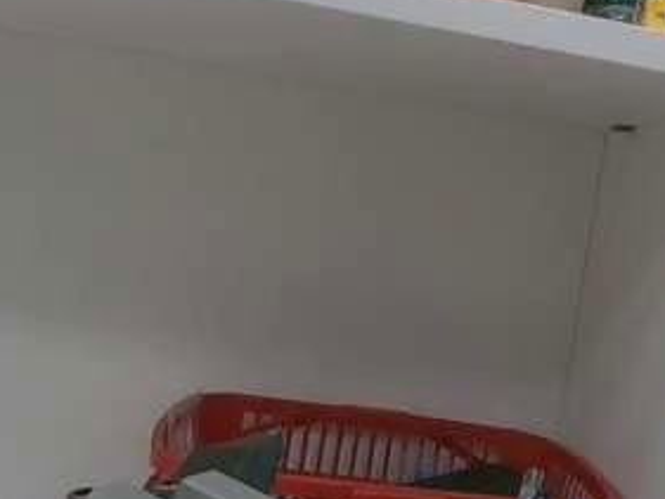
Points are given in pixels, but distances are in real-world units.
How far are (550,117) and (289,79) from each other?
0.172 metres

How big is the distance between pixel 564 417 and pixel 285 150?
264mm

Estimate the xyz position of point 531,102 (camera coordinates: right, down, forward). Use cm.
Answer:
(11.8, -8.7, 54.1)

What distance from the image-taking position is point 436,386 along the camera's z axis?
25.03 inches

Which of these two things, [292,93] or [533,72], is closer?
[533,72]

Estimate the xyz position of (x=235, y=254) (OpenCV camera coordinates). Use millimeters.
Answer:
(-62, 3, 630)

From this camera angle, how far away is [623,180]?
57.6cm

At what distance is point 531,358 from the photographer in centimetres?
63.6

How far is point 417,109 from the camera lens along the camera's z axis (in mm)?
624

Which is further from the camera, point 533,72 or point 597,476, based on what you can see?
point 597,476

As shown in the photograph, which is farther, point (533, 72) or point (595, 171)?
point (595, 171)

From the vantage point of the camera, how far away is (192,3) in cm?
42.8

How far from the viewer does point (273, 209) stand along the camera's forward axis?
0.628 m

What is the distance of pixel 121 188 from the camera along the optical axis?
2.056 feet

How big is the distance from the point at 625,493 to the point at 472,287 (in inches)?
7.44

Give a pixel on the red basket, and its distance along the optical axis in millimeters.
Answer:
(341,455), 627 millimeters

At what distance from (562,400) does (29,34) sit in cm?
42.8

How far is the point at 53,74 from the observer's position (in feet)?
2.041
